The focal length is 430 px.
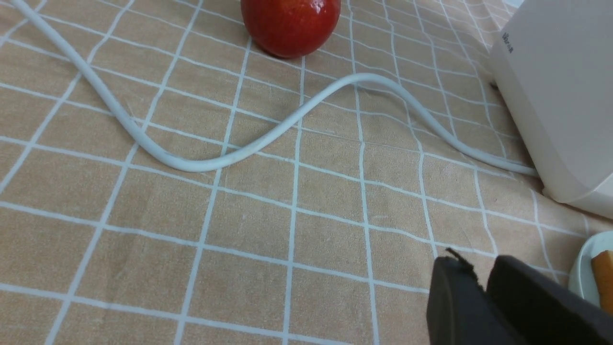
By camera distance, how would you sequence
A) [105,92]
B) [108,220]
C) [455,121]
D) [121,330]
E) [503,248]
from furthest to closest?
[455,121], [503,248], [105,92], [108,220], [121,330]

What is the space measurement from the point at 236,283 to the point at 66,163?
10.1 cm

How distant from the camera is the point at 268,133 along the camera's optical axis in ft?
0.915

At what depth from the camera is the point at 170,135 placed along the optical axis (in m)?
0.249

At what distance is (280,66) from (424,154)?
0.134 meters

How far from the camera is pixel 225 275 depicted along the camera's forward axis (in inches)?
8.12

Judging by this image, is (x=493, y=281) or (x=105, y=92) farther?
(x=105, y=92)

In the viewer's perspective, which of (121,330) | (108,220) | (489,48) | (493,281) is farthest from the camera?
(489,48)

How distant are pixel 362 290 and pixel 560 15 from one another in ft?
1.051

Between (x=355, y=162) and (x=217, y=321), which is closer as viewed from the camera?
(x=217, y=321)

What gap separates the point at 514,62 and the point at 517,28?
37mm

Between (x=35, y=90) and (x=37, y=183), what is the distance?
6.4cm

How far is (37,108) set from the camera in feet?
0.735

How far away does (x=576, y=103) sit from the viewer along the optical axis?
343mm

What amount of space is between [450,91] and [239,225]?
0.286m

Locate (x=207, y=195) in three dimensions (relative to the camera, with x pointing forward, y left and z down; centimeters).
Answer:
(23.3, 5.5, 0.9)

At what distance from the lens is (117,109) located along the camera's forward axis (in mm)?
241

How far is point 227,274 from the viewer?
0.678 feet

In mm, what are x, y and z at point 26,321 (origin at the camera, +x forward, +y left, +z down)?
(160, 104, 53)

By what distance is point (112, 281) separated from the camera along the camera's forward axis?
18.2 centimetres

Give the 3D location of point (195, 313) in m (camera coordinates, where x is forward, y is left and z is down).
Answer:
(0.188, 0.050, 0.059)

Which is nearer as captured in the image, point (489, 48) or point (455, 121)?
point (455, 121)

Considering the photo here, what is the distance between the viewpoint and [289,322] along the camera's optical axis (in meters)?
0.204
